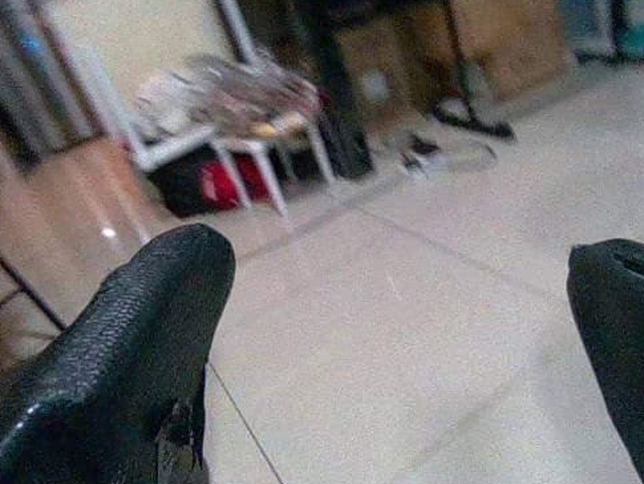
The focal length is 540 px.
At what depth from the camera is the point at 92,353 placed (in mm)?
63

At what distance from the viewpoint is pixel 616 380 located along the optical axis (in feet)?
0.272

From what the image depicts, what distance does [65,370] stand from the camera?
2.41 inches

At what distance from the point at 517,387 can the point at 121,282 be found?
882mm

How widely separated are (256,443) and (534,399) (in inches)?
18.50

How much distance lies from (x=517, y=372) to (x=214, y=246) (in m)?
0.884

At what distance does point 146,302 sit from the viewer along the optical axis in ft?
0.233

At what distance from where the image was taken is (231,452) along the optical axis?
96.2 centimetres

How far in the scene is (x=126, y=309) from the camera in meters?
0.069

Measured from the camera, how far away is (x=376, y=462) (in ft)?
2.736

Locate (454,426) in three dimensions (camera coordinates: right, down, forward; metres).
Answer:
(0.207, 0.284, 0.839)

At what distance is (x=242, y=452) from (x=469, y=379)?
16.01 inches

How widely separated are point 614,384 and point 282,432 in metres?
0.929

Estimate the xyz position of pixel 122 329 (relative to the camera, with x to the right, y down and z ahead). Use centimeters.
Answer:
(-2.4, 1.0, 6.7)

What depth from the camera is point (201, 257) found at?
0.086 meters

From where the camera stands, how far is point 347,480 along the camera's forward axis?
0.826m

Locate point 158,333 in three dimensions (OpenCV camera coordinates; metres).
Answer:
(-0.021, 0.012, 0.072)
